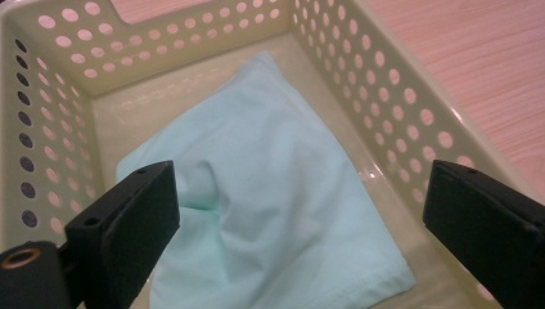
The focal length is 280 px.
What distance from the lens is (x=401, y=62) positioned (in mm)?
150

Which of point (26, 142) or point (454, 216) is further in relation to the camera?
point (26, 142)

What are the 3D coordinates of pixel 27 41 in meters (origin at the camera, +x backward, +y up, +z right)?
(-0.184, 0.075, -0.162)

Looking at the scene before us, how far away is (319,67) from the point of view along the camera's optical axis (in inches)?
9.42

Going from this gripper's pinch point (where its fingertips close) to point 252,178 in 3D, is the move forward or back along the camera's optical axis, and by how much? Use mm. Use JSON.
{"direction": "forward", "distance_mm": 45}

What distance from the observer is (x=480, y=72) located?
0.808ft

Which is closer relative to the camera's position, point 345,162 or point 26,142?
point 26,142

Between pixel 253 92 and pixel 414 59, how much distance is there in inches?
4.04

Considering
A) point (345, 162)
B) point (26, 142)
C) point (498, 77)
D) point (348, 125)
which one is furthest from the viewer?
point (498, 77)

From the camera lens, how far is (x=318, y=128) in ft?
0.64

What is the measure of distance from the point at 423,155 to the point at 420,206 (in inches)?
1.49

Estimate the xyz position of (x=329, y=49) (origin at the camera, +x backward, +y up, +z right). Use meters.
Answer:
(-0.214, 0.081, 0.044)

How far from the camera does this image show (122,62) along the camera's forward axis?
0.23 m

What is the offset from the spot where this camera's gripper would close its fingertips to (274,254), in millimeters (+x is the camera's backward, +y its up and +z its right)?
(-29, -43, -9)

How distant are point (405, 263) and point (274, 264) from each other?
86mm

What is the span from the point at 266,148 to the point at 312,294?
87mm

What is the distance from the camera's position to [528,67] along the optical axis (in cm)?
24.8

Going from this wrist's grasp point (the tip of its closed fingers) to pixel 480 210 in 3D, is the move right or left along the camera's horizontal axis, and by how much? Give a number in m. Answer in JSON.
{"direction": "right", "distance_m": 0.043}

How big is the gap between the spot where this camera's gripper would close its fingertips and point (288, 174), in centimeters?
5.1

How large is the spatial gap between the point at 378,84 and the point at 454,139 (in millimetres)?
58

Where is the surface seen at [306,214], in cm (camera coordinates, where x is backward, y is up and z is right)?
(-16.6, -3.5, 2.0)

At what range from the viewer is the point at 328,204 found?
177mm

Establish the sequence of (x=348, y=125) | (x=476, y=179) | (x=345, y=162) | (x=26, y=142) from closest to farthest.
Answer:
(x=476, y=179), (x=26, y=142), (x=345, y=162), (x=348, y=125)

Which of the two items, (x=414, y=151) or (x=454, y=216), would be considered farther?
(x=414, y=151)

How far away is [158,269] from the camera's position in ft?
0.50

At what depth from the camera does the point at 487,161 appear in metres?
0.12

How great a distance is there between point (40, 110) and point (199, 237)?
12.4cm
